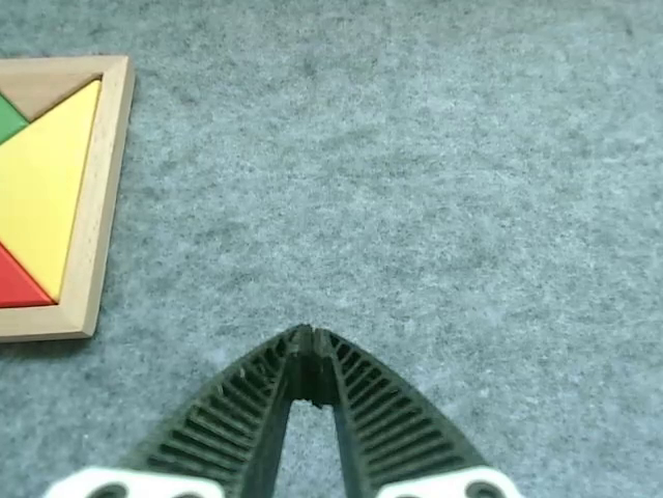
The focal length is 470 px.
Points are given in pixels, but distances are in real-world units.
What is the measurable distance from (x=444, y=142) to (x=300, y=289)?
88 mm

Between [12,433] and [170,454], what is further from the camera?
[12,433]

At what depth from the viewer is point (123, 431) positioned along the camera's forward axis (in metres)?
0.15

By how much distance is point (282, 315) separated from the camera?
0.544ft

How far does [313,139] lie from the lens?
19.7 cm

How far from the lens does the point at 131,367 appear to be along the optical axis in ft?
0.52

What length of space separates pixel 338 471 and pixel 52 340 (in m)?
0.11

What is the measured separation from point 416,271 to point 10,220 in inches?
5.85

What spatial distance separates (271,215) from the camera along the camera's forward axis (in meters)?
0.18

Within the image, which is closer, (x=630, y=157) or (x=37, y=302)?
(x=37, y=302)

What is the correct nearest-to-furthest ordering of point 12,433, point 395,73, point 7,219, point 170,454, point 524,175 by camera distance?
point 170,454 → point 12,433 → point 7,219 → point 524,175 → point 395,73

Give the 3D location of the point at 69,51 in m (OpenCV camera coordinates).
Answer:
(-0.125, -0.090, 0.213)

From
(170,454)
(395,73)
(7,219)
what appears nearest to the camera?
(170,454)

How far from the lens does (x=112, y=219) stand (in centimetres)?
17.7

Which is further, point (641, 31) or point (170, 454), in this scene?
point (641, 31)

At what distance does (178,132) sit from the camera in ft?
0.65

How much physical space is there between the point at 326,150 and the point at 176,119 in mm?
66

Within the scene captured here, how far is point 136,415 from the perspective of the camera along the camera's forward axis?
0.15m

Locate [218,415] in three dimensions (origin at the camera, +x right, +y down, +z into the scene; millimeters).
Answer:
(-24, 32, 90)

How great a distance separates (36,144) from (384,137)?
13.8cm

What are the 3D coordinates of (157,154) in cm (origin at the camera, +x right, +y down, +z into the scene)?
(-7.6, -3.9, 19.2)

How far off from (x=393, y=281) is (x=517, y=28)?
146mm

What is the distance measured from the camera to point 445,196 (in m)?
0.19
